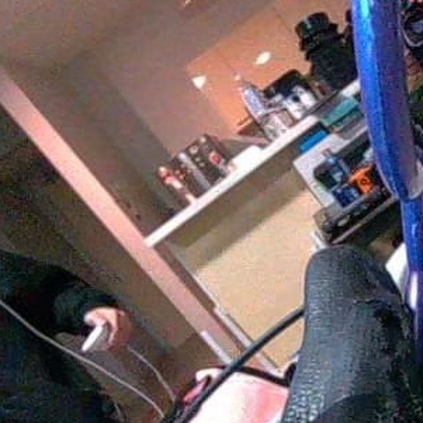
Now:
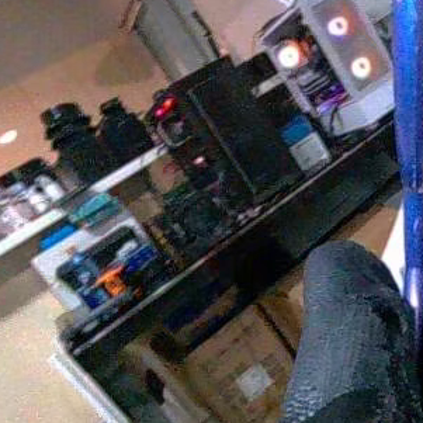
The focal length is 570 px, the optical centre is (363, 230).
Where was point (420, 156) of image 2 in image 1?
moved
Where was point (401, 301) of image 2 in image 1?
on the gripper
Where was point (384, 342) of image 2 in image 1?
on the gripper
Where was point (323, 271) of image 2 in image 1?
on the gripper
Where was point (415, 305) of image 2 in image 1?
on the gripper
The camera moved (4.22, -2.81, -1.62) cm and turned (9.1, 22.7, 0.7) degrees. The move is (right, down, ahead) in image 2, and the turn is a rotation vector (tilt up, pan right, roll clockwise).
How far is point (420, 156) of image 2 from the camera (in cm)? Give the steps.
In image 1: it moved, so can't triangulate
Estimated depth ≈ 7.9 cm
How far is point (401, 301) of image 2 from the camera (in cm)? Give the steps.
In image 1: it moves with the camera, so can't triangulate
Estimated depth ≈ 7.7 cm
